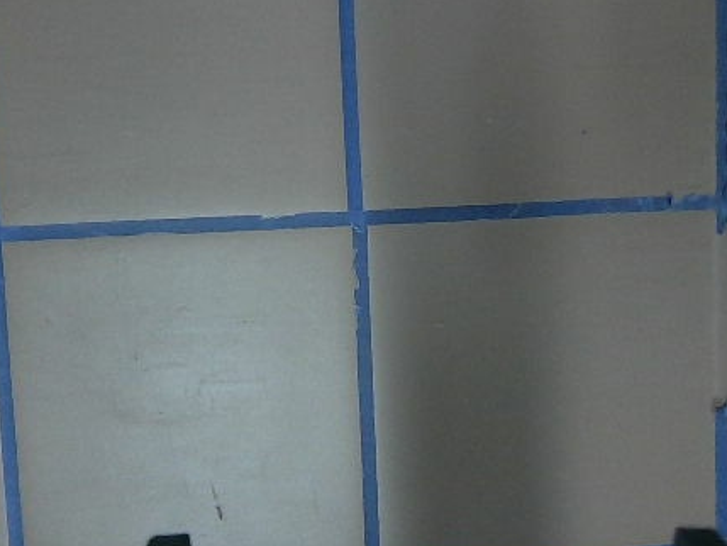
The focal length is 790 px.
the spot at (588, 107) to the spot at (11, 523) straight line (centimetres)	48
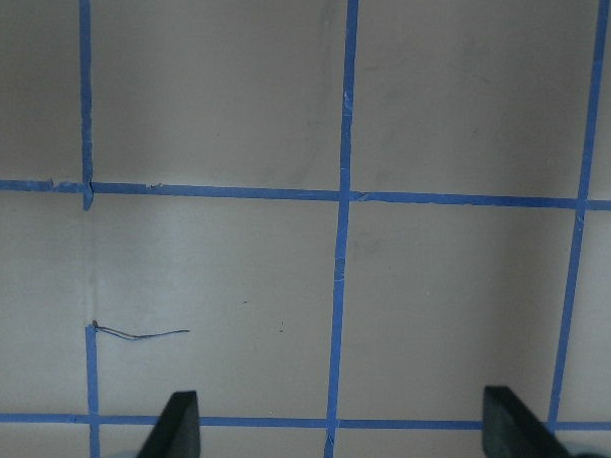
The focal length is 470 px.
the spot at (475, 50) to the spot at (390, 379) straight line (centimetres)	34
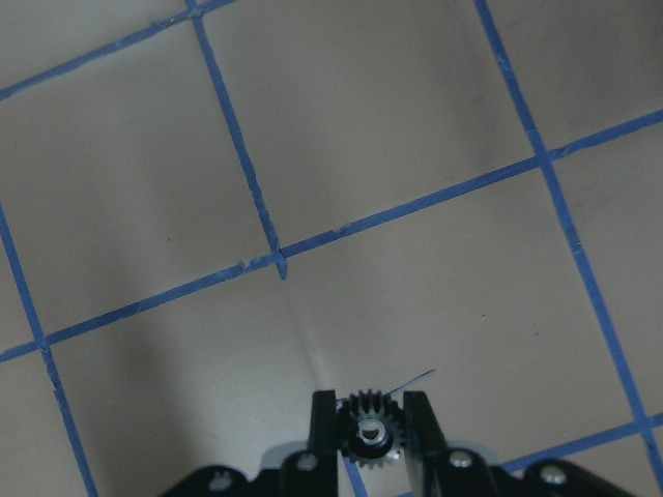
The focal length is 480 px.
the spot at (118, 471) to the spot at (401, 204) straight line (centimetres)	36
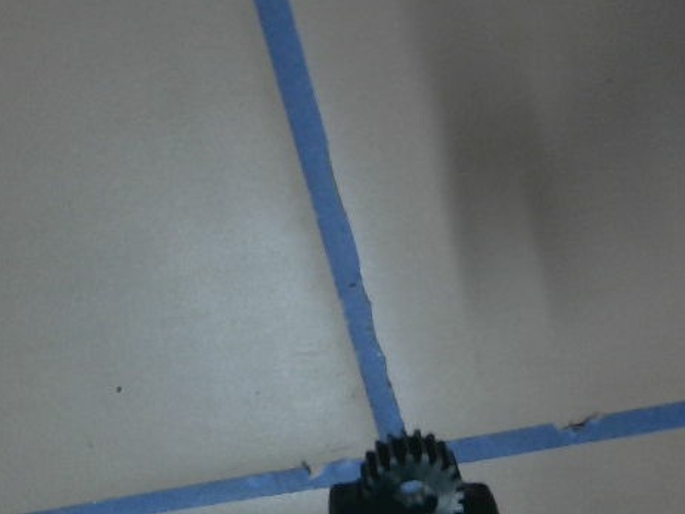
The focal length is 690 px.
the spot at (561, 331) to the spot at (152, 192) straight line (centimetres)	14
